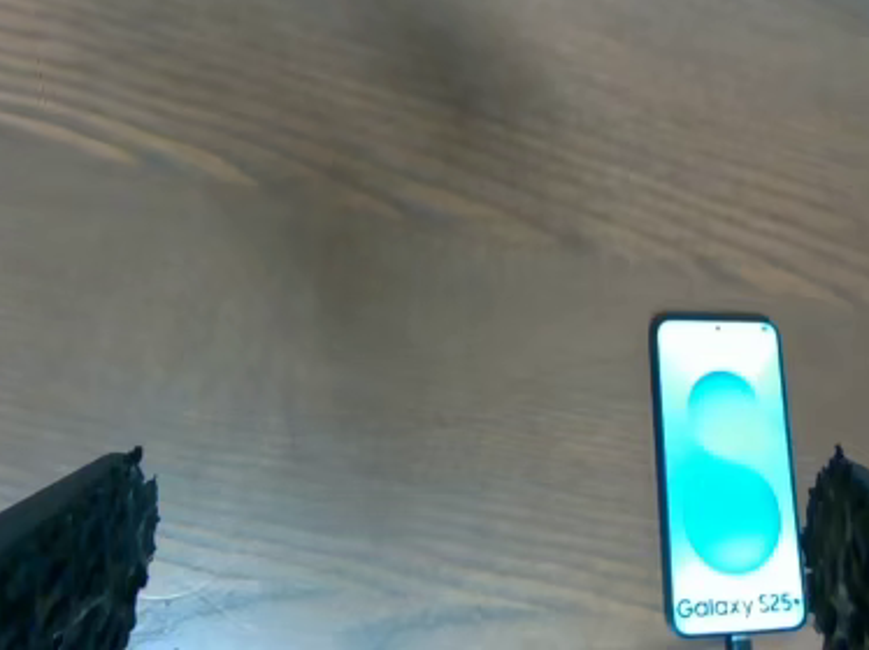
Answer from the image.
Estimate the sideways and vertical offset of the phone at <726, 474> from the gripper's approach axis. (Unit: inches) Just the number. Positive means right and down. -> [+4.9, +8.4]
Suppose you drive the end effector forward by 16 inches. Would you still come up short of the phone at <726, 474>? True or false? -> False.
